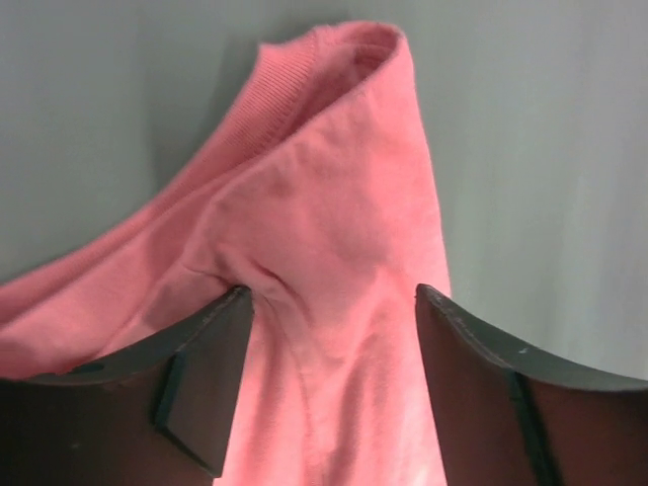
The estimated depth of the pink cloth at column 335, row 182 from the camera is 13.7 cm.
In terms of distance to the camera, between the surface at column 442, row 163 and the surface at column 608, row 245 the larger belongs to the surface at column 608, row 245.
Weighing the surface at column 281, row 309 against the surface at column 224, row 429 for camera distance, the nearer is the surface at column 224, row 429.
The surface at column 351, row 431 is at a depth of 17.5 cm.
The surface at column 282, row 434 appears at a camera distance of 15.9 cm.
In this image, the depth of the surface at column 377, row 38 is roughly 13.7 cm.
